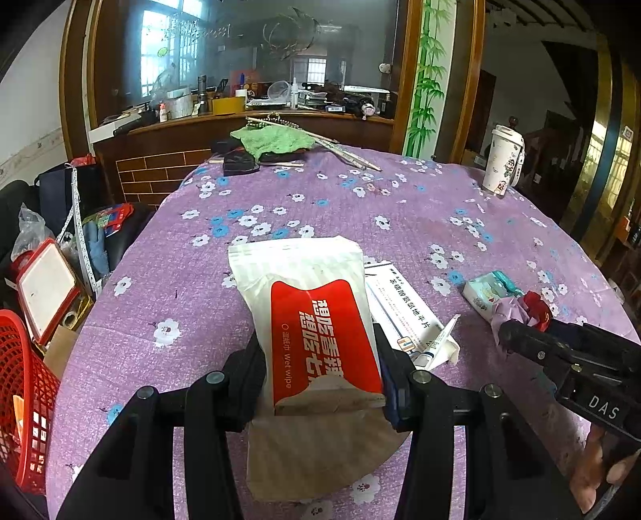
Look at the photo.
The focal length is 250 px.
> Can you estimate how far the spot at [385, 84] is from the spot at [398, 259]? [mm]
810
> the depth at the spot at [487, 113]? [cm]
311.7
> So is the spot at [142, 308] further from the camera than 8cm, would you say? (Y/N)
Y
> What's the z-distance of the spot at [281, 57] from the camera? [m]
0.632
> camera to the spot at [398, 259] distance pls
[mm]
257
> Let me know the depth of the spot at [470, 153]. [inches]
112.6
